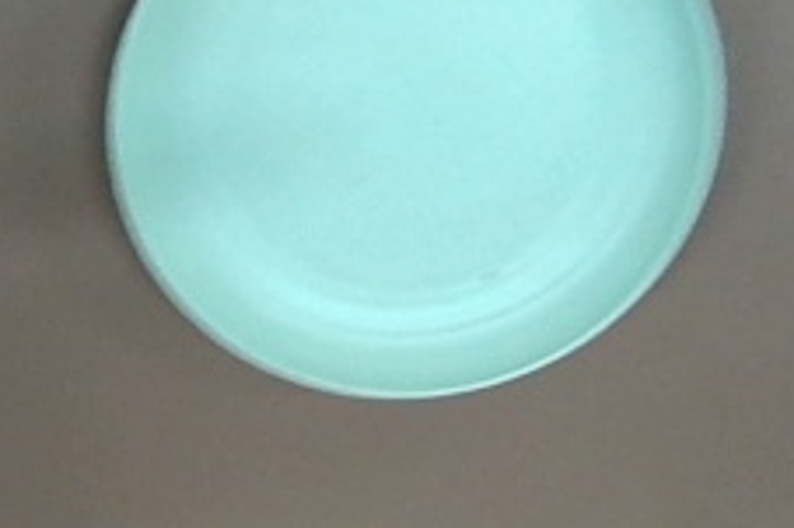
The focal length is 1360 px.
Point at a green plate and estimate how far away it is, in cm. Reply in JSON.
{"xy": [414, 96], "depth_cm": 51.2}
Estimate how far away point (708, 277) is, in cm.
55.4
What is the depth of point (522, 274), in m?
0.537
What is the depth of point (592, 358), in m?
0.566
